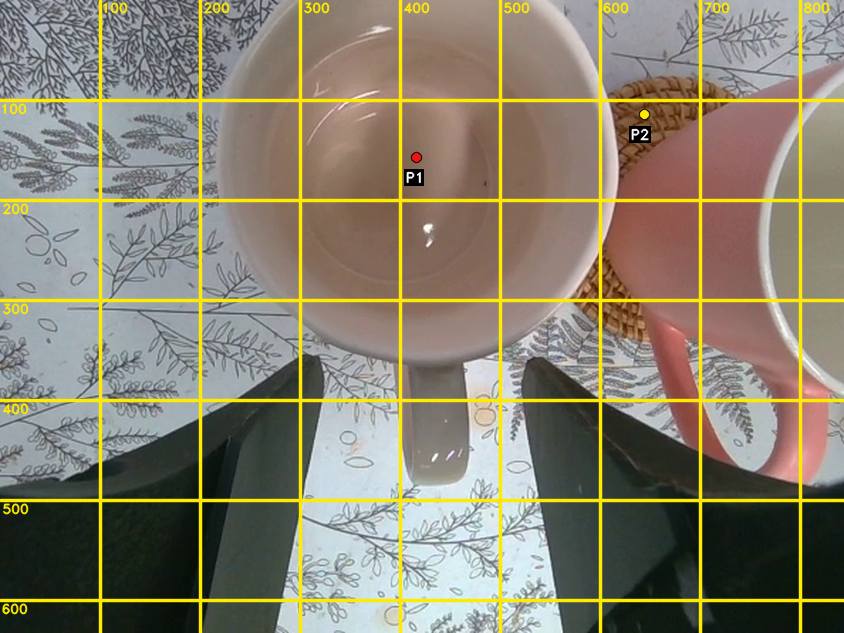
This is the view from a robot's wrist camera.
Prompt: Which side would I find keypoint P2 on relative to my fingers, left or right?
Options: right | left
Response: right

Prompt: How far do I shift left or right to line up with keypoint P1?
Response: 0.2cm to the left.

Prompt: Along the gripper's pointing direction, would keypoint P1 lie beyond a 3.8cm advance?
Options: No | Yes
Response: Yes

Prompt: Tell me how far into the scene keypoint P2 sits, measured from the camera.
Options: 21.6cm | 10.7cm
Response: 21.6cm

